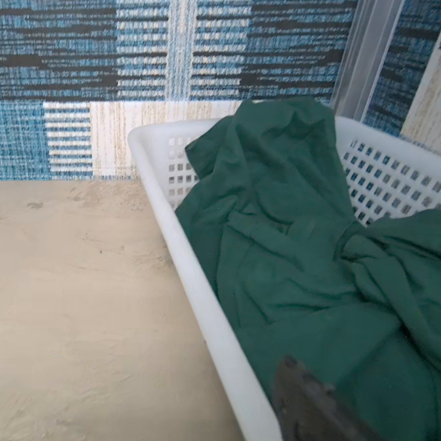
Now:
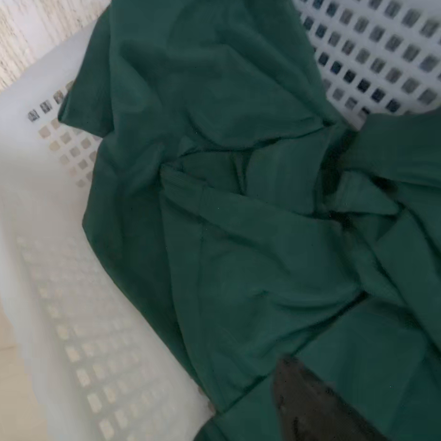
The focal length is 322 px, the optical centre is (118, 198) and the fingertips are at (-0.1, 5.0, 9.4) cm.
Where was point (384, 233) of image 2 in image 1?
[377, 264]
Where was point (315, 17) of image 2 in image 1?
[351, 168]
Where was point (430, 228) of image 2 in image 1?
[407, 266]
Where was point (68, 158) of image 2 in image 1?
[174, 181]
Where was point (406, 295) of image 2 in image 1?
[386, 292]
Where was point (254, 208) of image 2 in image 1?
[290, 242]
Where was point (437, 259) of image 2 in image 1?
[412, 284]
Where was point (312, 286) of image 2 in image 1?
[322, 282]
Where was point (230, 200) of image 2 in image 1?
[274, 234]
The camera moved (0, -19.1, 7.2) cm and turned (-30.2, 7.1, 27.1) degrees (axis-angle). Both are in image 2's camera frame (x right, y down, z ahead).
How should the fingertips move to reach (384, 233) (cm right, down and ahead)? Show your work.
Match in image 1: (377, 264)
Lens distortion: small
With the camera's turn undone = (377, 264) rotated by (30.2, -7.1, -27.1) degrees = (307, -28)
Shift in y = -28 − 233 = -261 px
Pixels from centre = -28 − 198 = -226 px
Depth = (focal length × move down − pixels from centre × move ahead) ÷ shift = (322 × (-19.1) − (-226) × 7.2) ÷ (-261) = (-6150.2 − (-1627.2)) ÷ (-261) = -4523 ÷ (-261) = 17.3 cm
Right of the camera ≈ 14.4 cm
Down from the camera ≈ 1.7 cm
From the fingertips = (right, down, depth) − fingertips = (14.4, 1.7, 17.3) − (-0.1, 5.0, 9.4) = (14.5, -3.3, 7.9) cm
Between the fingers? no
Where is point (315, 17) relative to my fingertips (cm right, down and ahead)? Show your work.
Match in image 1: (351, 168)
Lens distortion: small
With the camera's turn undone = (351, 168) rotated by (30.2, -7.1, -27.1) degrees = (266, -146)
Shift in y = -146 − 17 = -163 px
Pixels from centre = -146 − 198 = -344 px
Depth = (focal length × move down − pixels from centre × move ahead) ÷ shift = (322 × (-19.1) − (-344) × 7.2) ÷ (-163) = (-6150.2 − (-2476.8)) ÷ (-163) = -3673.4 ÷ (-163) = 22.5 cm
Right of the camera ≈ 13.8 cm
Down from the camera ≈ -11.9 cm
From the fingertips = (right, down, depth) − fingertips = (13.8, -11.9, 22.5) − (-0.1, 5.0, 9.4) = (13.9, -16.9, 13.1) cm
Between the fingers? no
